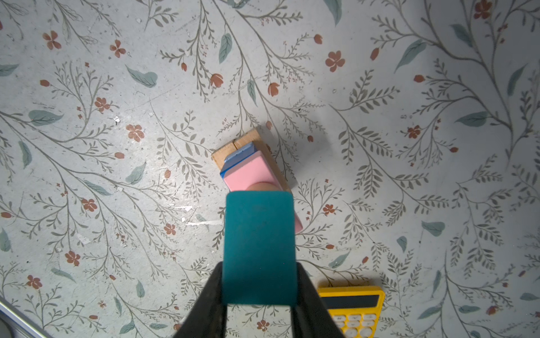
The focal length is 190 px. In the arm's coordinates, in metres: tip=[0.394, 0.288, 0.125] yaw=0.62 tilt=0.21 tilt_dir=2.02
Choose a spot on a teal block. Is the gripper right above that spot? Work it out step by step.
Teal block: at (259, 259)
Spot straight below the gripper: (258, 273)
Error right in the picture ≈ 0.000 m
Error up in the picture ≈ 0.019 m
Picture right, in the arm's axes = (cos(yaw), sin(yaw)) = (cos(0.62), sin(0.62)) = (0.814, 0.581)
Picture up, in the arm's axes = (-sin(yaw), cos(yaw)) = (-0.581, 0.814)
Move = error right * picture right + error up * picture up = 0.000 * (0.814, 0.581) + 0.019 * (-0.581, 0.814) = (-0.011, 0.015) m
Goal = tip + move = (0.394, 0.288) + (-0.011, 0.015) = (0.383, 0.303) m
Length of the move = sqrt((-0.011)^2 + 0.015^2) = 0.019 m
Lined up (within 0.02 m)? 0.019 < 0.02, so yes
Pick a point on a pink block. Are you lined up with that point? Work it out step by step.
Pink block: at (252, 171)
Spot straight below the gripper: (258, 273)
Error right in the picture ≈ -0.003 m
Error up in the picture ≈ 0.038 m
Picture right, in the arm's axes = (cos(yaw), sin(yaw)) = (cos(0.62), sin(0.62)) = (0.814, 0.581)
Picture up, in the arm's axes = (-sin(yaw), cos(yaw)) = (-0.581, 0.814)
Move = error right * picture right + error up * picture up = -0.003 * (0.814, 0.581) + 0.038 * (-0.581, 0.814) = (-0.025, 0.029) m
Goal = tip + move = (0.394, 0.288) + (-0.025, 0.029) = (0.369, 0.317) m
Length of the move = sqrt((-0.025)^2 + 0.029^2) = 0.038 m
Lined up (within 0.02 m)? 0.038 >= 0.02, so no
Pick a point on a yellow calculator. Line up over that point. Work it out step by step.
Yellow calculator: at (353, 304)
Spot straight below the gripper: (258, 273)
Error right in the picture ≈ 0.120 m
Error up in the picture ≈ -0.142 m
Picture right, in the arm's axes = (cos(yaw), sin(yaw)) = (cos(0.62), sin(0.62)) = (0.814, 0.581)
Picture up, in the arm's axes = (-sin(yaw), cos(yaw)) = (-0.581, 0.814)
Move = error right * picture right + error up * picture up = 0.120 * (0.814, 0.581) + (-0.142) * (-0.581, 0.814) = (0.180, -0.046) m
Goal = tip + move = (0.394, 0.288) + (0.180, -0.046) = (0.574, 0.242) m
Length of the move = sqrt(0.180^2 + (-0.046)^2) = 0.186 m
Already lined up (within 0.02 m)? 0.186 >= 0.02, so no
